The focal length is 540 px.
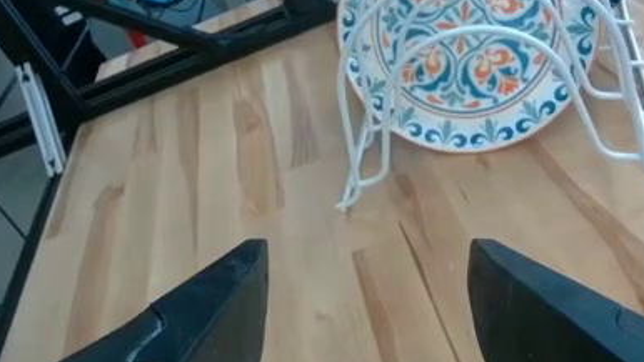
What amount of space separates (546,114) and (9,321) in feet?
1.66

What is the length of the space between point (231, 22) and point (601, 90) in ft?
1.81

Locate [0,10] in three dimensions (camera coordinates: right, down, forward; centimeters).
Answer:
(-39.2, -20.8, 66.6)

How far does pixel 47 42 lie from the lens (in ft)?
2.40

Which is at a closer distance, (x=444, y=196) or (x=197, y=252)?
(x=444, y=196)

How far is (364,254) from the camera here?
41.8cm

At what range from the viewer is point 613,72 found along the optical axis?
0.47 metres

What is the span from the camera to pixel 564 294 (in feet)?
0.26

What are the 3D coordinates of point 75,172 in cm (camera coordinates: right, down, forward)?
(-30.3, -1.1, 67.7)

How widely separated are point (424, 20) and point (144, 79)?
0.48 m

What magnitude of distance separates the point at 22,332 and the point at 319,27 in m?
0.50

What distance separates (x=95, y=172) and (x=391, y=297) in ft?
1.42

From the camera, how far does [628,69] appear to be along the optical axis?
15.87 inches

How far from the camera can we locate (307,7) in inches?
29.03

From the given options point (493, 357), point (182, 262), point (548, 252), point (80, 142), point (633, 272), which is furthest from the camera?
point (80, 142)

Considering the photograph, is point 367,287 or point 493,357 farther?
point 367,287

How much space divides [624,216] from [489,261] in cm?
32.0

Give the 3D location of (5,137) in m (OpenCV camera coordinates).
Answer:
(-0.454, -0.063, 0.789)

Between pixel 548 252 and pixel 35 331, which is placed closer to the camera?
pixel 548 252

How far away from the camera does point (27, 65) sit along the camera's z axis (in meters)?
0.71

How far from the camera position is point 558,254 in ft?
1.18

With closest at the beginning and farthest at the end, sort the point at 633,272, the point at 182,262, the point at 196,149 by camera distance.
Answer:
the point at 633,272 → the point at 182,262 → the point at 196,149

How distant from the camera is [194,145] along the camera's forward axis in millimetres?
626
